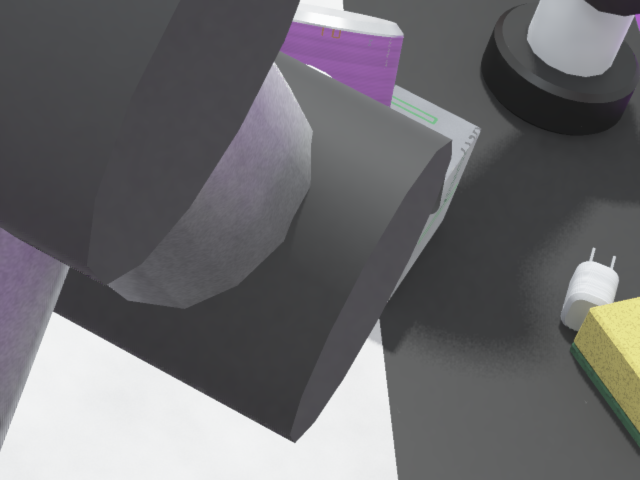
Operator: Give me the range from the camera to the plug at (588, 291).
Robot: 115 centimetres.
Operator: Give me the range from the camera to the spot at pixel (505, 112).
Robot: 130 centimetres.
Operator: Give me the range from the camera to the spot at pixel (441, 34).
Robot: 134 centimetres.
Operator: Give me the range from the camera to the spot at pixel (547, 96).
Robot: 128 centimetres.
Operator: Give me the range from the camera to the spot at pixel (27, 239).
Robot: 45 centimetres.
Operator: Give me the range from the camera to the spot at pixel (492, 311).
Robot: 116 centimetres.
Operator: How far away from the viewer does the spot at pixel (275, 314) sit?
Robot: 61 centimetres.
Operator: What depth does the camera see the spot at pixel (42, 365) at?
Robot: 104 centimetres.
